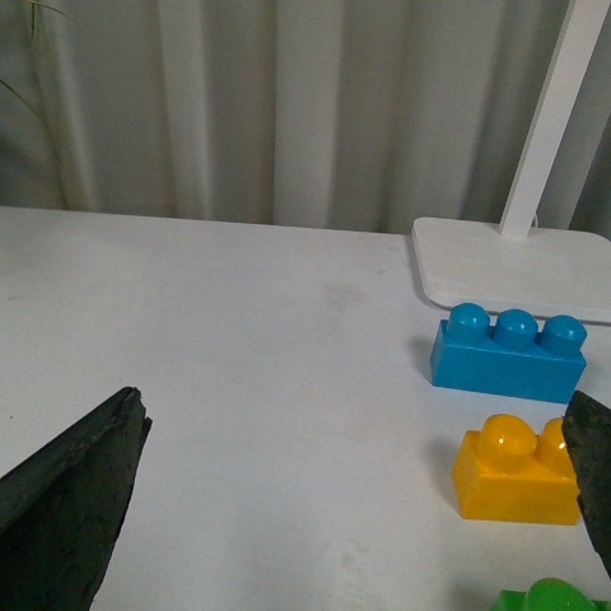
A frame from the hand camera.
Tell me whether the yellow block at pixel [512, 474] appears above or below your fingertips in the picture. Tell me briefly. In the picture, the yellow block at pixel [512, 474] is below the fingertips.
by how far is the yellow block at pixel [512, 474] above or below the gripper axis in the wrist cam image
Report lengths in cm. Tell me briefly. 13 cm down in the wrist view.
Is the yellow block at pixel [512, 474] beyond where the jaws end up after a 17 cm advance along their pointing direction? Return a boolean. false
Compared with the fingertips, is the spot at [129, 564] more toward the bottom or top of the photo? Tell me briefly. The spot at [129, 564] is nearer the bottom of the photo than the fingertips.
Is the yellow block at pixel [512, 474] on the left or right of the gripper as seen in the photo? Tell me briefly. From what I can see, right.
